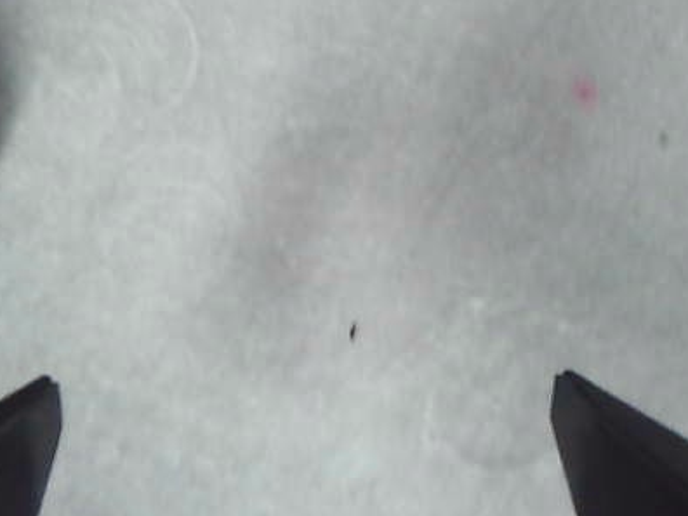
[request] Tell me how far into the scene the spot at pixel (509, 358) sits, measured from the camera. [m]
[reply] Looking through the camera, the spot at pixel (509, 358) is about 0.300 meters away.
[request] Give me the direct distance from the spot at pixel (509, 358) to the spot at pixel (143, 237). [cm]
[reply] The direct distance between the spot at pixel (509, 358) and the spot at pixel (143, 237) works out to 14.3 centimeters.
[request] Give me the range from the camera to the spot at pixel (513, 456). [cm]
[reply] The spot at pixel (513, 456) lies at roughly 30.0 centimeters from the camera.
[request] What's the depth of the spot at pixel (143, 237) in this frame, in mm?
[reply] Measured from the camera, the spot at pixel (143, 237) is 271 millimeters away.
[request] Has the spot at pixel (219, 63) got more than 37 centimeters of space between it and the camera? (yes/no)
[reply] No.
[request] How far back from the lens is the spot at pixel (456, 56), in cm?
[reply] Measured from the camera, the spot at pixel (456, 56) is 30.0 centimeters away.
